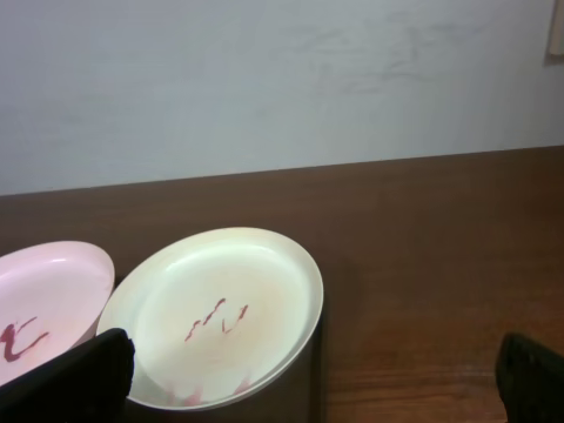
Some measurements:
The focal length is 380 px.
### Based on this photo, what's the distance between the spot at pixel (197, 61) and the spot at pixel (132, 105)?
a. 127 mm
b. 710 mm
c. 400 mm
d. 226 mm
a. 127 mm

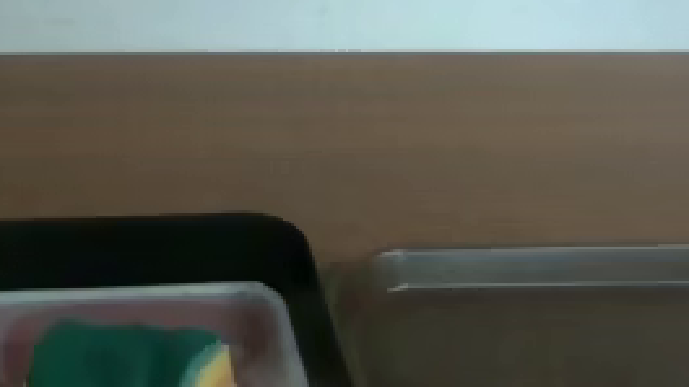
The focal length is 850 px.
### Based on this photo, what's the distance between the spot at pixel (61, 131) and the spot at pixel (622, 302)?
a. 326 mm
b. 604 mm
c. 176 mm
a. 326 mm

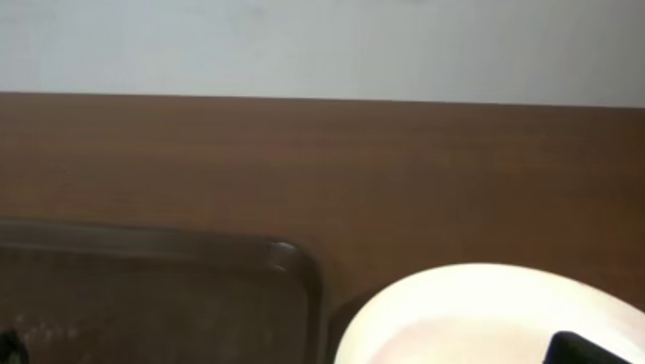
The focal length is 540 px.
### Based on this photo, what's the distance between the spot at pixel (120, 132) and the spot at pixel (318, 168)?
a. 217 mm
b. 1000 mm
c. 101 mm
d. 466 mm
a. 217 mm

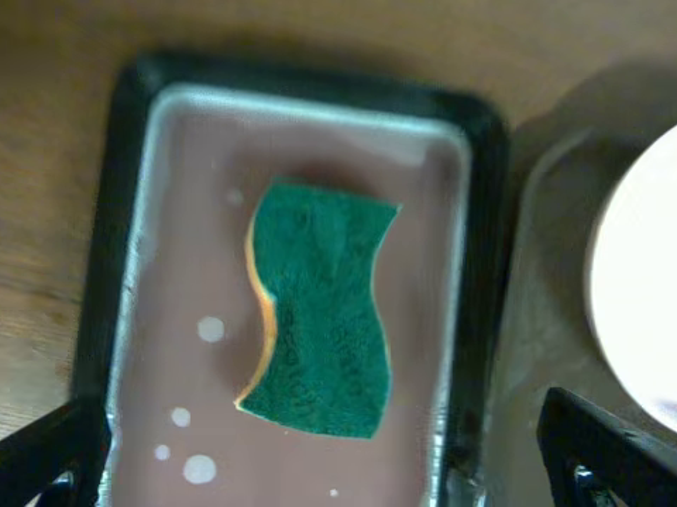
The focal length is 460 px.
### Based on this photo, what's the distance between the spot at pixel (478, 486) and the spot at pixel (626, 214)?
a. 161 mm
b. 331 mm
a. 161 mm

